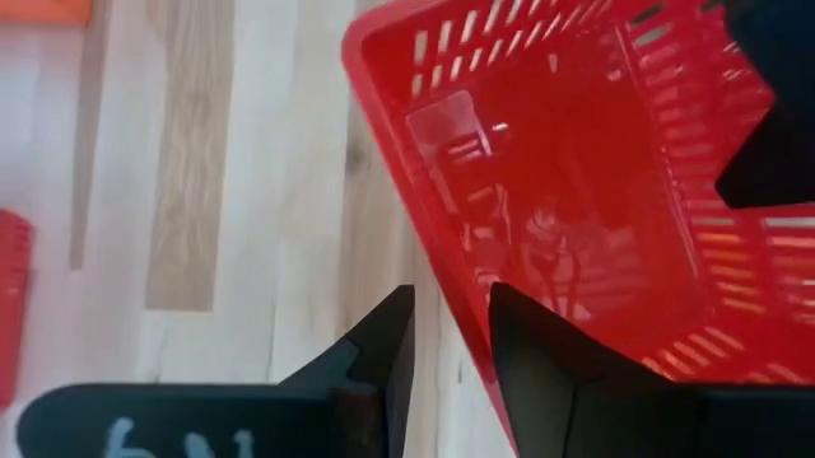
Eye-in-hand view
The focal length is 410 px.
**Question:** How far away from the viewer does the basket @ (573,191) sit?
1: 11.9 cm 2: 18.2 cm
**Answer:** 2

**Question:** Within 3 cm, is the end effector aimed at the basket @ (573,191)?
1: No 2: Yes
**Answer:** 1

